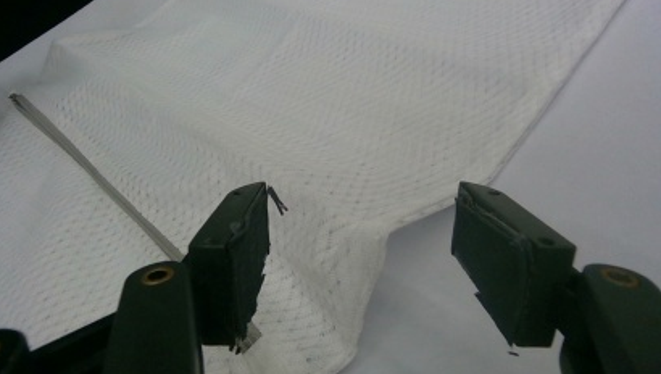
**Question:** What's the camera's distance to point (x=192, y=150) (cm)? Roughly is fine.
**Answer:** ~24 centimeters

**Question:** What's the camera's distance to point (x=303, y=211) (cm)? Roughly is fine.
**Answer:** ~19 centimeters

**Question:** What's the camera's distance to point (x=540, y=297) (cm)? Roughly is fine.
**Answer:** ~7 centimeters

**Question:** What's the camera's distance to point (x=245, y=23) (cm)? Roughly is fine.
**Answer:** ~32 centimeters

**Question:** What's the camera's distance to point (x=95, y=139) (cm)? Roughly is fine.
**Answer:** ~28 centimeters

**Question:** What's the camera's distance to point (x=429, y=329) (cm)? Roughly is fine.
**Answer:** ~16 centimeters

